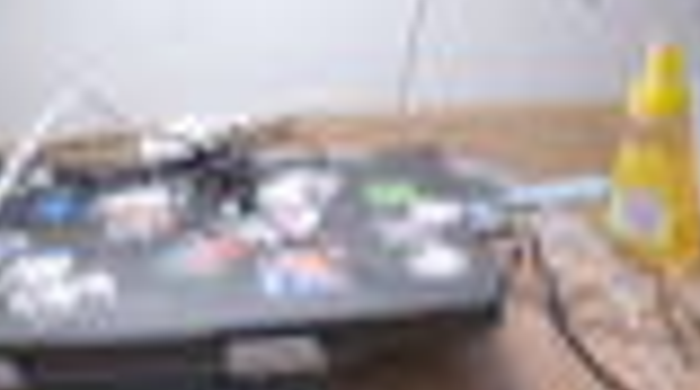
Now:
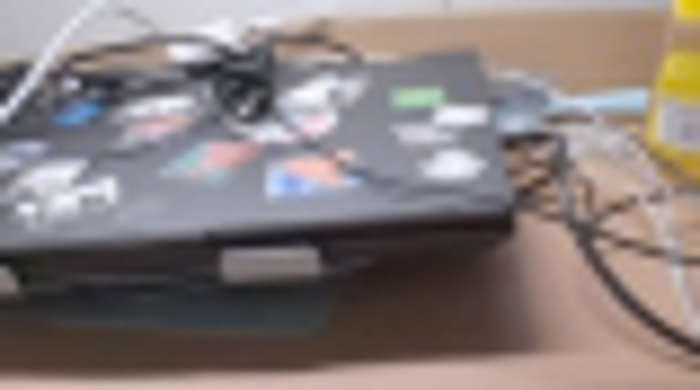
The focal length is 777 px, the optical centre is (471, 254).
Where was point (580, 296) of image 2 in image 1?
[559, 378]
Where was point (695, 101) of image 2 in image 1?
[650, 191]
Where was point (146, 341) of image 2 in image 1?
out of view
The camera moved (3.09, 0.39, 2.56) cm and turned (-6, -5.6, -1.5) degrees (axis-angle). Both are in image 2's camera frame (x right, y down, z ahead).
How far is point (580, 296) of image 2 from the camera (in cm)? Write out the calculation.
Match in image 1: (559, 378)
Lens distortion: small
Without the rotation = (559, 378) rotated by (6, 5.6, 1.5) degrees = (633, 300)
Parallax in x = 633 - 580 = 53 px
Pixels from centre = 633 - 471 = 162 px
Depth = (focal length * move right - pixels from centre * move ahead) / parallax = (777 * 3.09 - 162 * 2.56) / 53 = (2400.93 - 414.72) / 53 = 1986.21 / 53 = 37.5 cm
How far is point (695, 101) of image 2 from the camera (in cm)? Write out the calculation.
Match in image 1: (650, 191)
Lens distortion: too large to triangulate
Depth by eye ~ 44.0 cm
